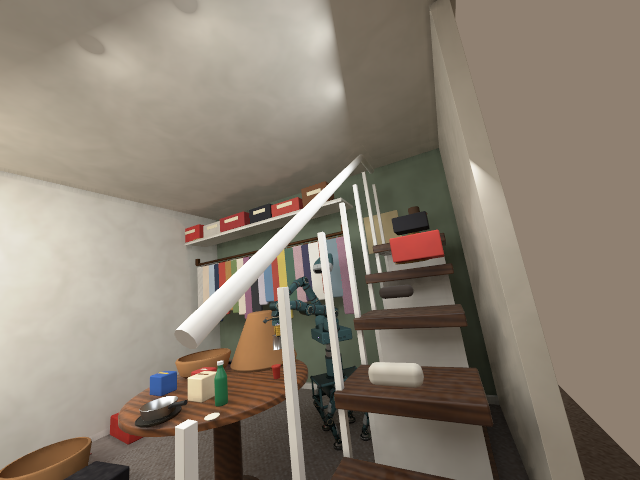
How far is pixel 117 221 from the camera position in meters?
3.258

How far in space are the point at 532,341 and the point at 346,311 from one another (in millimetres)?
1849

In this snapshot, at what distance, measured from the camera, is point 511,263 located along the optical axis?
109.5 centimetres

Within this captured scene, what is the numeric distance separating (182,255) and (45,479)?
8.670 ft

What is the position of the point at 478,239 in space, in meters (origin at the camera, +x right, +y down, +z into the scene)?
(0.960, -0.003, 1.483)

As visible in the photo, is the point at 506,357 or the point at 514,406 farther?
the point at 514,406

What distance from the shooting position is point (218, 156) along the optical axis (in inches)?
104.30

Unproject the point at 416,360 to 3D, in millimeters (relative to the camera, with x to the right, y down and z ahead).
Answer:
(738, 922, 1873)

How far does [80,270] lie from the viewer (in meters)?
2.834

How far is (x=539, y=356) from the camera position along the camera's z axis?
3.330 feet

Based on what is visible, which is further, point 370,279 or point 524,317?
point 370,279

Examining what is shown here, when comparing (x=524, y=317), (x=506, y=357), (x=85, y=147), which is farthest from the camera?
(x=85, y=147)

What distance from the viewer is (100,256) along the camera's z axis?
3025 mm

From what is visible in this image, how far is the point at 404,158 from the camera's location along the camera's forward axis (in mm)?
3183

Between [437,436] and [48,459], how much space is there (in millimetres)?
3301

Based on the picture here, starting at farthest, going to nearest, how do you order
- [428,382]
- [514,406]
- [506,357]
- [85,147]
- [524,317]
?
1. [85,147]
2. [514,406]
3. [506,357]
4. [428,382]
5. [524,317]

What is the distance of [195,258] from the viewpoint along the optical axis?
13.693 ft

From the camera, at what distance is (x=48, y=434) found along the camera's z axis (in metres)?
2.392

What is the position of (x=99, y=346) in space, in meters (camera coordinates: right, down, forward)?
(-2.569, 1.241, 2.853)

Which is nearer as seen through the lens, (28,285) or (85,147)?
(85,147)

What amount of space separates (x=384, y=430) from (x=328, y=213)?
2.358 m

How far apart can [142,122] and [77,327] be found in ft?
7.860

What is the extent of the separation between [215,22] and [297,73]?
57.3 centimetres
